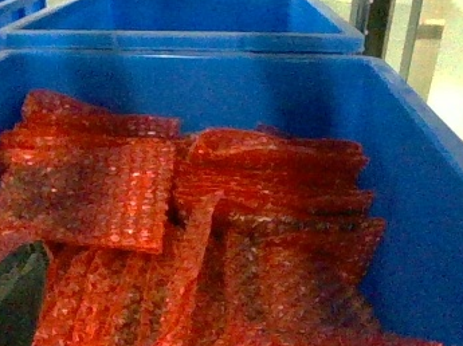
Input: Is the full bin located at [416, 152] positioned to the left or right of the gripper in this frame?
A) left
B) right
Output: B
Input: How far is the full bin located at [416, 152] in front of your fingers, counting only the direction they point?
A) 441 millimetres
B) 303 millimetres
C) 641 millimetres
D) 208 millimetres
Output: D
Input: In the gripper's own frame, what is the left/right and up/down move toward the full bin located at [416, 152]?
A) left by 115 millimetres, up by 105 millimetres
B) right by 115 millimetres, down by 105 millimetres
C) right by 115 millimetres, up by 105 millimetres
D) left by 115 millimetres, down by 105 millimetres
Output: B
